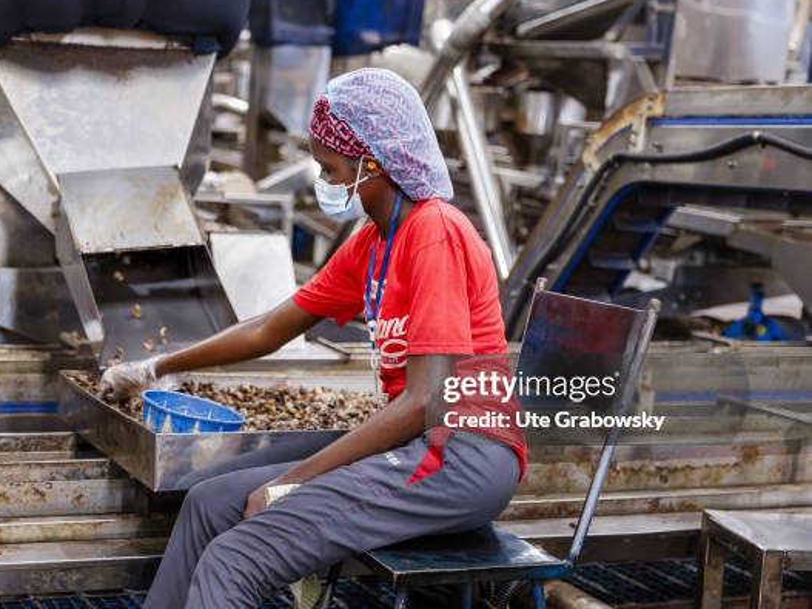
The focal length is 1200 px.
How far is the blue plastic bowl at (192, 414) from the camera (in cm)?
269.5
